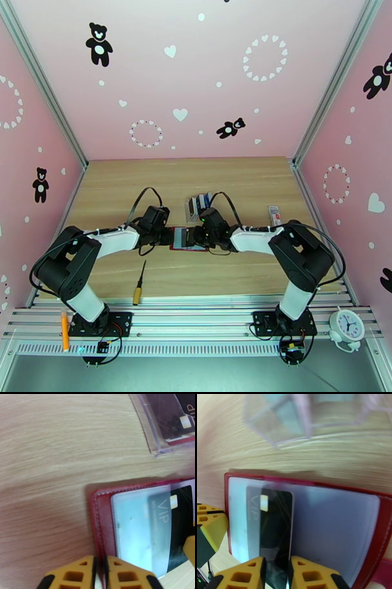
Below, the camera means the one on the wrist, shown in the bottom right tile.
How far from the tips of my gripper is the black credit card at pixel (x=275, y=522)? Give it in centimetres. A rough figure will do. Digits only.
3
